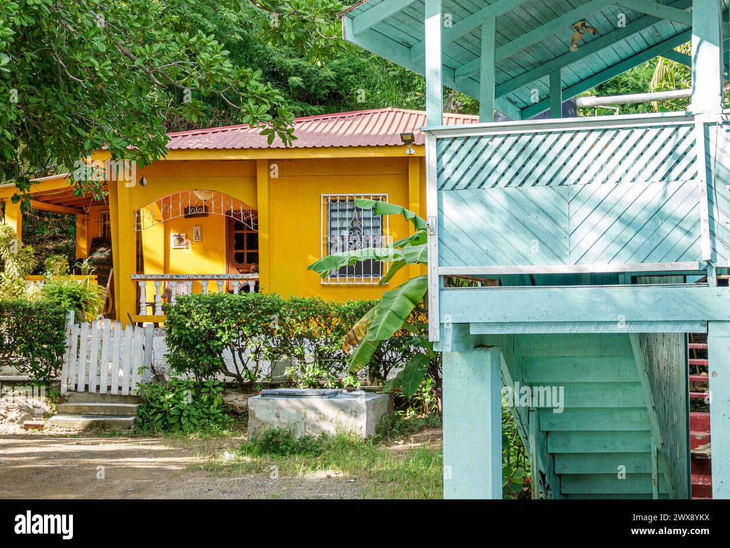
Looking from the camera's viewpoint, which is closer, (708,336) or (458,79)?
(708,336)

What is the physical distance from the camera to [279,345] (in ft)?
32.9

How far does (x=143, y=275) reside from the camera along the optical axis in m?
13.2

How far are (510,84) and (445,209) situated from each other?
3.47m

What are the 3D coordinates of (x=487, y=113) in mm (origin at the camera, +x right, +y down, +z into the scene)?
(1087, -1426, 6298)

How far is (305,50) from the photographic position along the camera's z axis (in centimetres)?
796

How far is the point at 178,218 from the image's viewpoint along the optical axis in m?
16.8

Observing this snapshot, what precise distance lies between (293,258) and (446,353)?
28.2 feet

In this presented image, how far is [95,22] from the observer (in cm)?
642

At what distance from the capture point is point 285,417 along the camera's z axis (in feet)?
28.6

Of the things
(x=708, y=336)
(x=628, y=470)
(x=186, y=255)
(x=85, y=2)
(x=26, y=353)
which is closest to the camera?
(x=708, y=336)

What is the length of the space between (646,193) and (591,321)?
3.09 feet

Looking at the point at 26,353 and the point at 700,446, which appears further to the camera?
the point at 26,353

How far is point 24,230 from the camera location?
23527 millimetres

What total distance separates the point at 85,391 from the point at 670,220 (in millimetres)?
8192

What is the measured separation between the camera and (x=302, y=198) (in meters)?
13.4

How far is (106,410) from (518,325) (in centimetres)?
689

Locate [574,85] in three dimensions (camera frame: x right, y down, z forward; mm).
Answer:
(2562, -2304, 8652)

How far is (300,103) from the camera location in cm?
2396

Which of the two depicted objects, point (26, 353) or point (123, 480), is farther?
point (26, 353)

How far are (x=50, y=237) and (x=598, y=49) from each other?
70.0 ft

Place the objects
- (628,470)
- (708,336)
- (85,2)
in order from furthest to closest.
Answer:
1. (628,470)
2. (85,2)
3. (708,336)

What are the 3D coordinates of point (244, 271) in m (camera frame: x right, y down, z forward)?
(-2.91, -0.05, 16.97)
